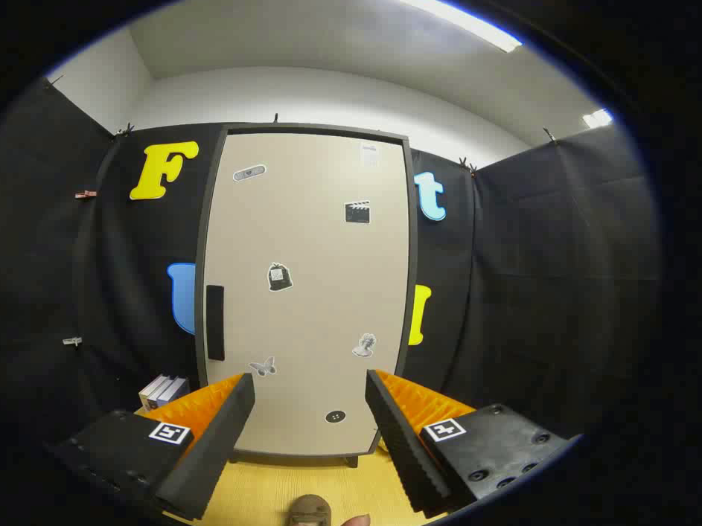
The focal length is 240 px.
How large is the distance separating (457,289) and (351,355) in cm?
89.4

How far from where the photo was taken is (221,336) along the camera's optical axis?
357 mm

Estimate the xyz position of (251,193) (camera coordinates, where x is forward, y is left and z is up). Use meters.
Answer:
(0.390, 0.172, 0.143)

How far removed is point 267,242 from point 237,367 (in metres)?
0.261

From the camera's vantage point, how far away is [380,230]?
0.432 m

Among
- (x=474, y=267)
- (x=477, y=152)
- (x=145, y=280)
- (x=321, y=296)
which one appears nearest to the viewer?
(x=321, y=296)

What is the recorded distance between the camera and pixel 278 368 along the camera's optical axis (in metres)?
0.379

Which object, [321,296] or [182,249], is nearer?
[321,296]

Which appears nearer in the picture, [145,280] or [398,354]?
[398,354]

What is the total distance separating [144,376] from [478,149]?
2375 millimetres

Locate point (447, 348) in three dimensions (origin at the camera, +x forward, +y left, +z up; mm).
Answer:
(1083, -498, -474)

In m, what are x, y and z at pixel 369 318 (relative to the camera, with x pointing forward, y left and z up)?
(0.420, -0.035, -0.112)

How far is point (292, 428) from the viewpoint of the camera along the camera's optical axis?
0.378 meters

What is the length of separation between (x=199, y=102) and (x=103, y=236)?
94.1 centimetres

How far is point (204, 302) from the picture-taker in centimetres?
35.7

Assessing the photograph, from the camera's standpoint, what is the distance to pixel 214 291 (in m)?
0.363

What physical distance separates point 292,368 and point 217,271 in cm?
23.8

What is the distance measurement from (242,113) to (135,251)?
91.2 centimetres

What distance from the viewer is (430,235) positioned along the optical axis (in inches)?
44.92

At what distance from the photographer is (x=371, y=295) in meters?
0.422

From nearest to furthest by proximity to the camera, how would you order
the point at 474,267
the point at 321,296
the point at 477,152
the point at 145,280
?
the point at 321,296 < the point at 145,280 < the point at 474,267 < the point at 477,152

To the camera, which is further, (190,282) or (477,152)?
(477,152)

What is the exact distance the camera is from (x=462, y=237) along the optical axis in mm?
1154
